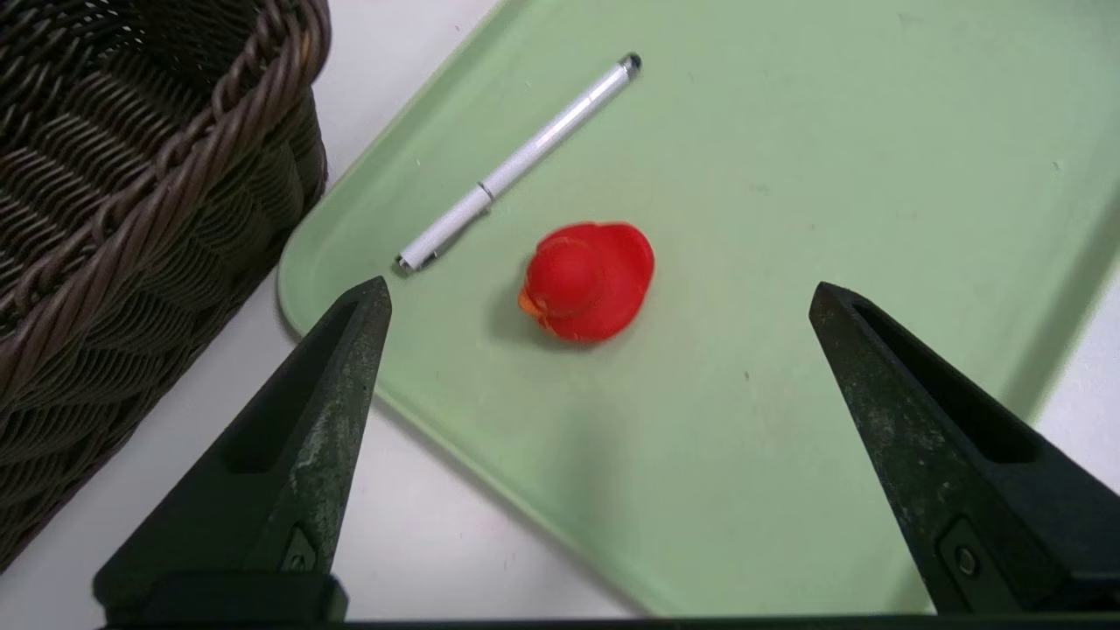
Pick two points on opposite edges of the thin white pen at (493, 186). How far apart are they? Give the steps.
Real span ≈ 14.0 cm
Edge pixels: (401, 269), (639, 57)
Span in the image = sqrt((639 - 401)^2 + (269 - 57)^2) = 319 px
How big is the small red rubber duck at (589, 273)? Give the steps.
Real span ≈ 4.6 cm
Edge pixels: (567, 340), (606, 223)
Span in the image = sqrt((606 - 567)^2 + (340 - 223)^2) = 123 px
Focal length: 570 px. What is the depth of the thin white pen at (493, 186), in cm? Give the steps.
Distance = focal length * real span / span in the image = 570 * 14.0 / 319 = 25.0 cm
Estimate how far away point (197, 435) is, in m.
0.226
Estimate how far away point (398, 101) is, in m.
0.264
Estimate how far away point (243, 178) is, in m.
0.166
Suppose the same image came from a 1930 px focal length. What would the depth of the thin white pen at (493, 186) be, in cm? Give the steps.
Distance = focal length * real span / span in the image = 1930 * 14.0 / 319 = 84.7 cm
